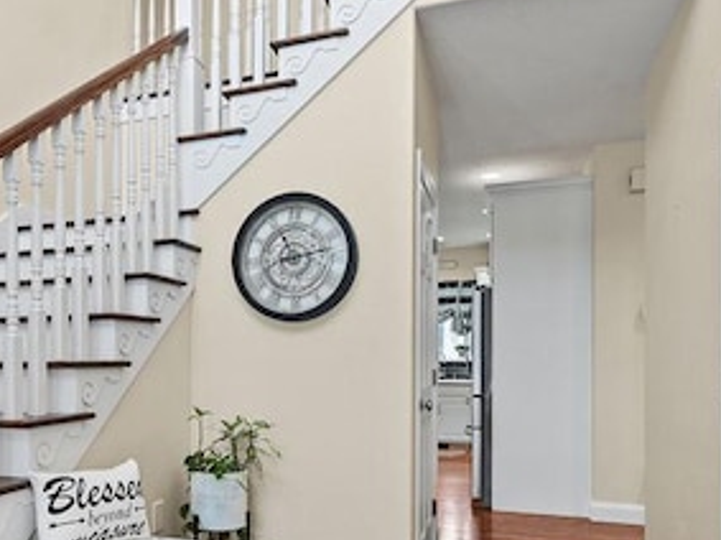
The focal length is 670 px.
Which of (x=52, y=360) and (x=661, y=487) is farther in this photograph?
(x=661, y=487)

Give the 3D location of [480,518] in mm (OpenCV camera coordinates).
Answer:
(772, 1711, 4698)

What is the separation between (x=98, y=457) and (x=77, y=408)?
239mm

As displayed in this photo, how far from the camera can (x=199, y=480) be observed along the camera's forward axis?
2697 millimetres

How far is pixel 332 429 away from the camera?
9.62 ft

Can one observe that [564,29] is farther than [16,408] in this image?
Yes

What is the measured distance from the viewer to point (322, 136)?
308cm

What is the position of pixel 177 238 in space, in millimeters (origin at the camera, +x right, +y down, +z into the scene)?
(-875, -145, 3056)

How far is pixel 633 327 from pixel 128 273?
3440 millimetres

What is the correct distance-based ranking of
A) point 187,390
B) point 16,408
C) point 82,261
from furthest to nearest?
point 187,390 > point 82,261 > point 16,408

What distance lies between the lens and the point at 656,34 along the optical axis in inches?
132

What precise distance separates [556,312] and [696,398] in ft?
7.24

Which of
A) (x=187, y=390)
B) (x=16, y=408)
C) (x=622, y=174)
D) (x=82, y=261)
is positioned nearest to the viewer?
(x=16, y=408)

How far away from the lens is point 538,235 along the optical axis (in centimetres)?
511

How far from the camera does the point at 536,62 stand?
3577 millimetres

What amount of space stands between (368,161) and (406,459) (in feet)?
4.23

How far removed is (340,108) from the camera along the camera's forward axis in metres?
3.07

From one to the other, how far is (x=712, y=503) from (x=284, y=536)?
1637mm

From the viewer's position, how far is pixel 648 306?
358 centimetres

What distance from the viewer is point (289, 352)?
3.01 m

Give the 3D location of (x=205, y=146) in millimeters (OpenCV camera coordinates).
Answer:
(-763, -584, 3168)

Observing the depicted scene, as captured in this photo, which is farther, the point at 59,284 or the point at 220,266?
the point at 220,266

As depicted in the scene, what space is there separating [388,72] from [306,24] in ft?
1.76
